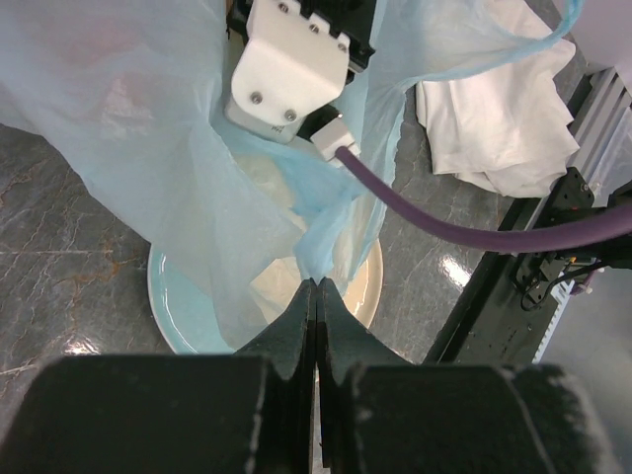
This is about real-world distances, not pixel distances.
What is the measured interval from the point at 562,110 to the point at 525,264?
217 mm

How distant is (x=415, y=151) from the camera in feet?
1.371

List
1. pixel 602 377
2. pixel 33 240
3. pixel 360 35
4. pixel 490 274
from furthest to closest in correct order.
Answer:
pixel 602 377, pixel 490 274, pixel 33 240, pixel 360 35

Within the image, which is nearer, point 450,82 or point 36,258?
point 36,258

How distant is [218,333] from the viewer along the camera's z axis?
308mm

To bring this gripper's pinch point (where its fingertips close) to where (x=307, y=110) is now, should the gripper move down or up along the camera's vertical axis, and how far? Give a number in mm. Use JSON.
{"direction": "up", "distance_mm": 86}

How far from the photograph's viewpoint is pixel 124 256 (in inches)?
11.37

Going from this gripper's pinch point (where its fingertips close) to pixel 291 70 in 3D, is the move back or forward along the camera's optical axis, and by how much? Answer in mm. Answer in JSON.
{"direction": "forward", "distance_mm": 37}

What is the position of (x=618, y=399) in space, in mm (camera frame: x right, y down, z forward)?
(452, 245, 582)

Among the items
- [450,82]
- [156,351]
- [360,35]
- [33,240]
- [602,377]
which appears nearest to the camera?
[360,35]

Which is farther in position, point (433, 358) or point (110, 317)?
point (433, 358)

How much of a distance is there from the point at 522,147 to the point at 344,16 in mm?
346

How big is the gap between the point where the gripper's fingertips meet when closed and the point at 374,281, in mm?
235

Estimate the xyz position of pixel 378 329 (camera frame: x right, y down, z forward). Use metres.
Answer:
(0.058, 0.092, 0.391)

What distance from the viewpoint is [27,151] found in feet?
0.863

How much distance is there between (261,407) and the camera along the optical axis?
33mm

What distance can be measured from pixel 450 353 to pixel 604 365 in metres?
0.309

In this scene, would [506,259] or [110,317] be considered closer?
[110,317]

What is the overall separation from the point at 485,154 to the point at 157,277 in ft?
1.198

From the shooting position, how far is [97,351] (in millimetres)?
279

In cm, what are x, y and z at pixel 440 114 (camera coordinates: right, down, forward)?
(12.9, -13.5, 41.7)

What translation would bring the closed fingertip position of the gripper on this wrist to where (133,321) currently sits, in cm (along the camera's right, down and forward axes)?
(-14.0, 4.4, 14.1)

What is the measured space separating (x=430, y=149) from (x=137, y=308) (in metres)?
0.330

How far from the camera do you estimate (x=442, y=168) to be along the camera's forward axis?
42.0cm

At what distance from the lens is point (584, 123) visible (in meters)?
0.563

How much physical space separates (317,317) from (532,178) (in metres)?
0.470

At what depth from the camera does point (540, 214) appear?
50.7 centimetres
